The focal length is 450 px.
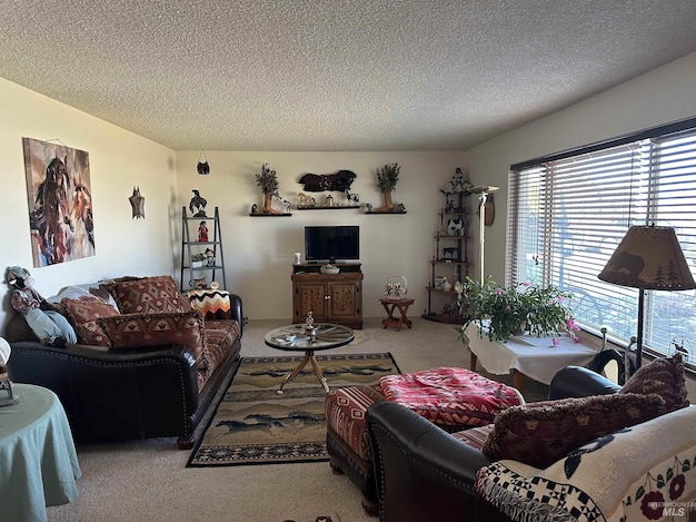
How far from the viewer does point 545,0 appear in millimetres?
1870

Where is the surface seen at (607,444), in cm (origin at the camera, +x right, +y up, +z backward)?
(69, -49, -118)

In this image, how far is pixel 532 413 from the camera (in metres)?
1.36

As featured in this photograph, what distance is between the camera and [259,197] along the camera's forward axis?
6167 millimetres

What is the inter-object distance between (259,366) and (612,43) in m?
3.73

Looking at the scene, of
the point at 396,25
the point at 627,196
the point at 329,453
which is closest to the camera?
the point at 396,25

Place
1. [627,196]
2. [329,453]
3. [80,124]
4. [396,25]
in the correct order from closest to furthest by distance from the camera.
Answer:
[396,25]
[329,453]
[627,196]
[80,124]

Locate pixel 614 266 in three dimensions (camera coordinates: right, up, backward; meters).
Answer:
(1.37, -0.03, -2.29)

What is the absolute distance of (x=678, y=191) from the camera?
272 centimetres

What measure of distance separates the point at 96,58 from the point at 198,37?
28.6 inches

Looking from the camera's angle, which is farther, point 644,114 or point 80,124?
point 80,124

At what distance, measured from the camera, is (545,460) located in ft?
4.34

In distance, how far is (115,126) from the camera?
4345 mm

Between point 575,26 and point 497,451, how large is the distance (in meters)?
1.97

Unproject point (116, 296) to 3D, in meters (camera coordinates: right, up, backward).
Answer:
(-1.97, -0.30, -3.77)

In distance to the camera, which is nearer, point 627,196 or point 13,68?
point 13,68

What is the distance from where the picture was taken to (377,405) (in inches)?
77.0

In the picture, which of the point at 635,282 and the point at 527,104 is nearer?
the point at 635,282

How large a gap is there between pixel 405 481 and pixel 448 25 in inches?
79.4

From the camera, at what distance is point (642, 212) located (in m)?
3.04

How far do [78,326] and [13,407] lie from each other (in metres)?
0.98

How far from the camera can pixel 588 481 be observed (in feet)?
3.63

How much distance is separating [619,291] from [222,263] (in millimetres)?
4584
